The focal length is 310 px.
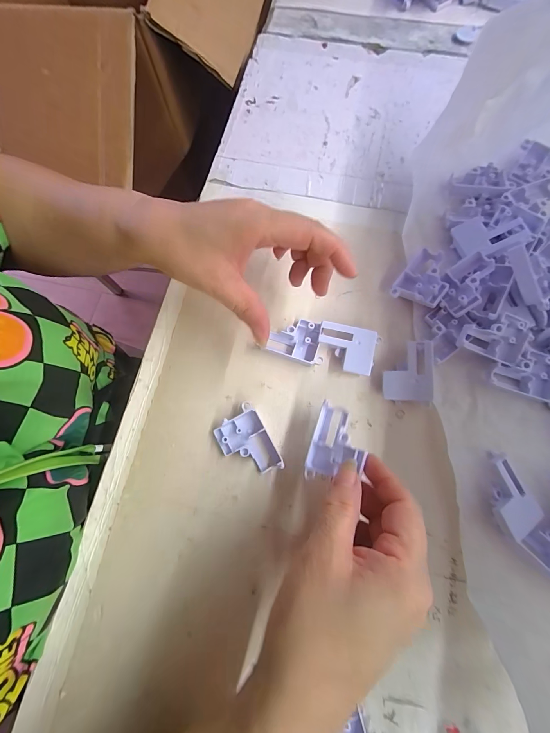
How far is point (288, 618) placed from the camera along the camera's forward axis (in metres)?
0.14

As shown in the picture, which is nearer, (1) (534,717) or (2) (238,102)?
(1) (534,717)

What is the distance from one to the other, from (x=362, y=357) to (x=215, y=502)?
0.15 meters

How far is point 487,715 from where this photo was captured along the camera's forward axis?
190mm

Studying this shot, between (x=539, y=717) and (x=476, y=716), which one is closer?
(x=539, y=717)

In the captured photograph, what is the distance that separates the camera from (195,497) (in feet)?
0.73

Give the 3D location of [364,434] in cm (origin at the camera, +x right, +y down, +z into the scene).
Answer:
(6.9, 5.2, 23.5)

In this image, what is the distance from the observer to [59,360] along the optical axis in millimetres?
203

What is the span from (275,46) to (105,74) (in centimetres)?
18.6

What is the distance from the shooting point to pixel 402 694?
19.2 cm

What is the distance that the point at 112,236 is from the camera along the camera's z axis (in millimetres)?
205

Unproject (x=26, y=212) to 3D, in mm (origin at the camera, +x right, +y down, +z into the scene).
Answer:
(-191, -118, 235)

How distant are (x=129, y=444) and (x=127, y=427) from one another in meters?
0.01

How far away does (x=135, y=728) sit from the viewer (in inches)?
7.13

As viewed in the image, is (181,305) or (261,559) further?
(181,305)

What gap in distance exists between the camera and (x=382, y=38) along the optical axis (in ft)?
1.11

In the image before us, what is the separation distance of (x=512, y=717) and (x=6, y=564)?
0.32 meters

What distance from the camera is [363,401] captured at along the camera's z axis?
24.2 cm

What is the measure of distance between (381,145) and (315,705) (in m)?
0.41

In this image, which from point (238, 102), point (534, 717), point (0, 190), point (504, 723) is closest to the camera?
point (534, 717)

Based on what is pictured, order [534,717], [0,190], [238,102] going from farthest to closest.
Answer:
[238,102], [0,190], [534,717]

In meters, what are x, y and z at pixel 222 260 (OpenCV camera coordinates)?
(-0.032, -0.065, 0.189)

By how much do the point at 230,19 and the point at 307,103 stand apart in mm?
182
